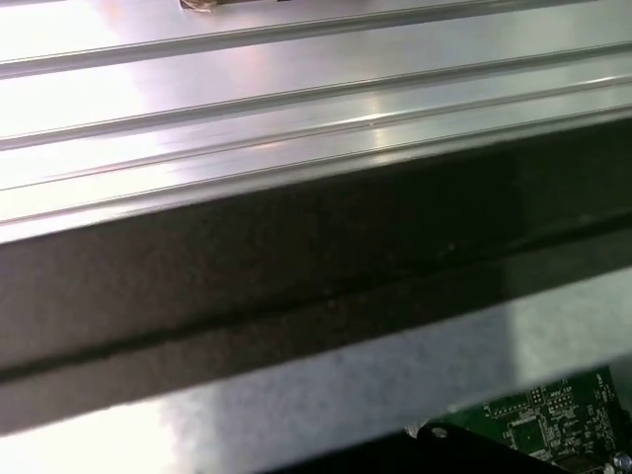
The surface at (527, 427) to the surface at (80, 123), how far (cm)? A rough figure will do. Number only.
26
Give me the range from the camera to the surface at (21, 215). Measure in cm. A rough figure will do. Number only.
18
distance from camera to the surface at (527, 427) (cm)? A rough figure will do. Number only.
18
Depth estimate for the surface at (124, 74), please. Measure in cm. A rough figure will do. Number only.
20
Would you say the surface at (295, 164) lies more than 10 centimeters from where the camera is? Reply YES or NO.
YES
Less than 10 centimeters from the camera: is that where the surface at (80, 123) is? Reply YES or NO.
NO
